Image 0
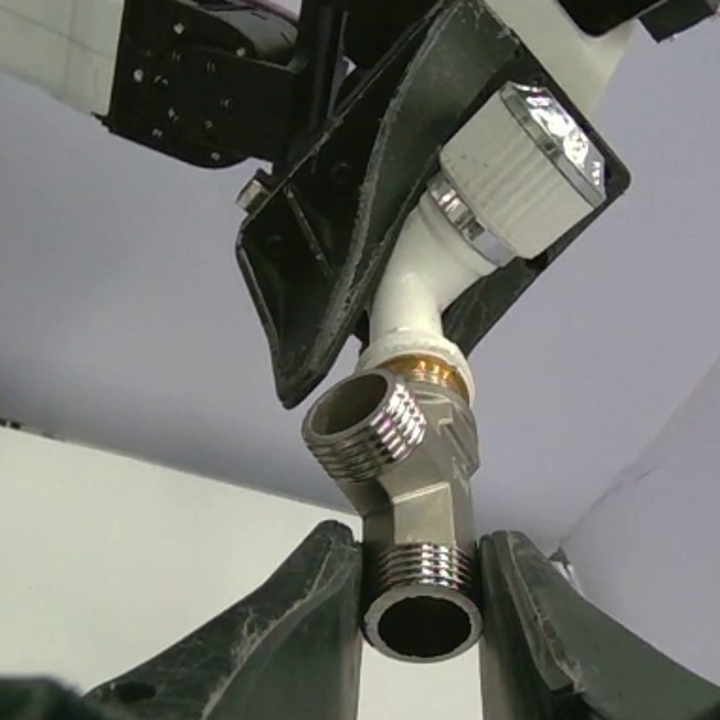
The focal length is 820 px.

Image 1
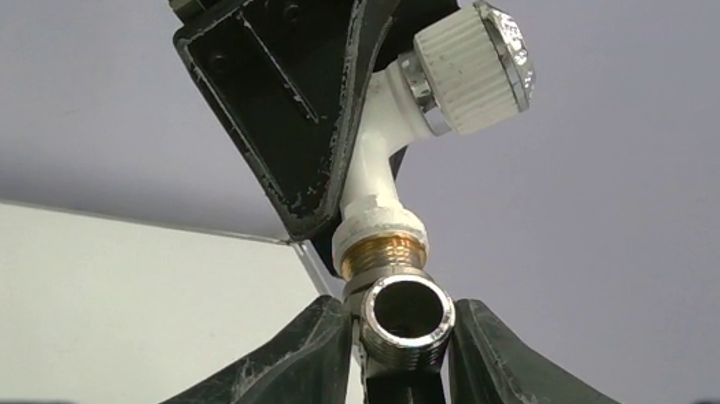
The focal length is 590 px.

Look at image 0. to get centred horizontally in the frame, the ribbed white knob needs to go left.
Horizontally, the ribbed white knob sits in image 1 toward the right.
